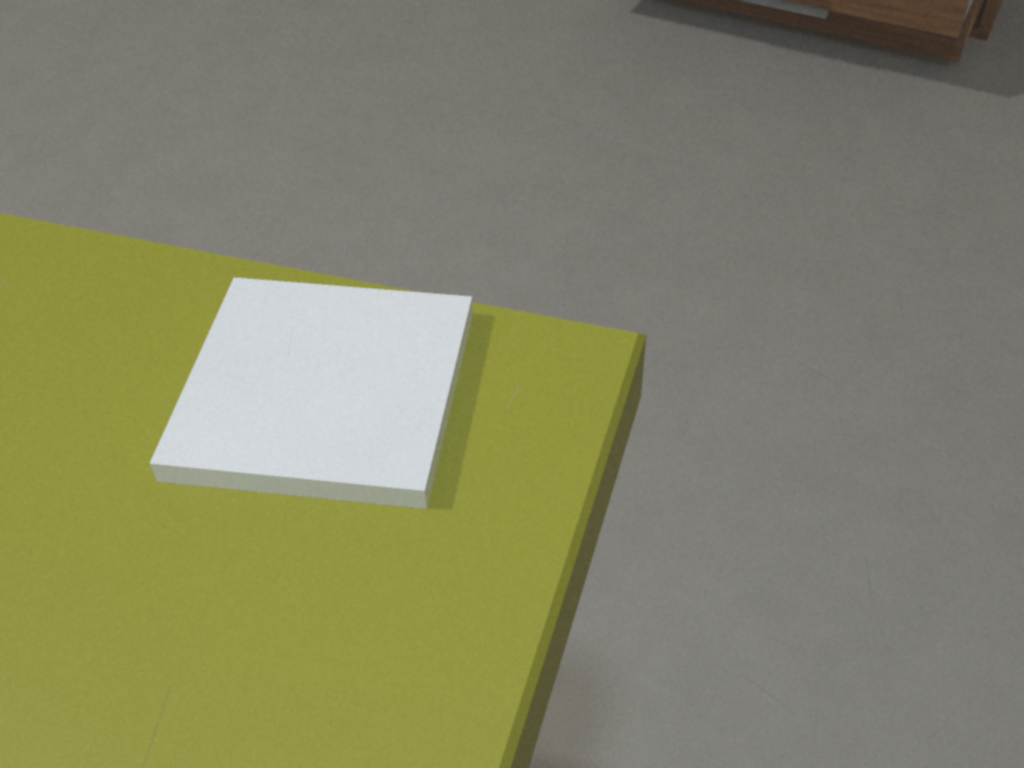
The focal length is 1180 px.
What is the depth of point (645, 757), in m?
0.914
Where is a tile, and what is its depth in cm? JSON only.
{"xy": [319, 393], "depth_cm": 30.6}
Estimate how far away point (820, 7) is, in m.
1.443
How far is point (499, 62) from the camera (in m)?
1.599
